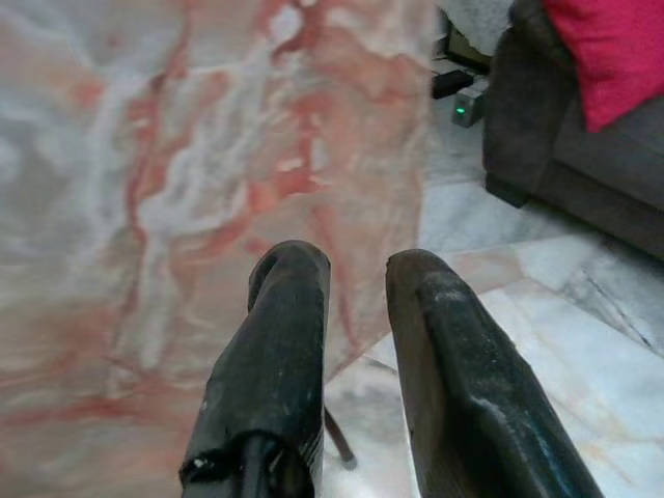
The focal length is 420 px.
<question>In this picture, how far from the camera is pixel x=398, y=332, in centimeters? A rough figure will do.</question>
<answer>Depth: 9 cm.</answer>
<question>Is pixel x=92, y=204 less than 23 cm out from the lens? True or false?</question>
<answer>false</answer>
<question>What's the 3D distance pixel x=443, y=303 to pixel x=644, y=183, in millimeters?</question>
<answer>About 1042 mm apart.</answer>
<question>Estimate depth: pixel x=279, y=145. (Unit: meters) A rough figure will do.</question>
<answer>0.37 m, roughly.</answer>
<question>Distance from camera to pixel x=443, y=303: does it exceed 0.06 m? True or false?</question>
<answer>true</answer>
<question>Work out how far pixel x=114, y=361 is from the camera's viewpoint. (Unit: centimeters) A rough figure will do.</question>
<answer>38 cm.</answer>
